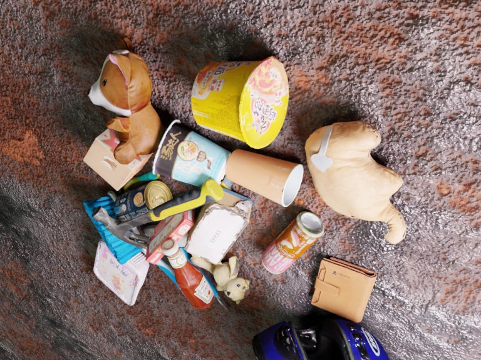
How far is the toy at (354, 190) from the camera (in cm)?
92.8
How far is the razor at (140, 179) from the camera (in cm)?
120.1
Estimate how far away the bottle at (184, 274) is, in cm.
121.3
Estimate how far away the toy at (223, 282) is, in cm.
123.6
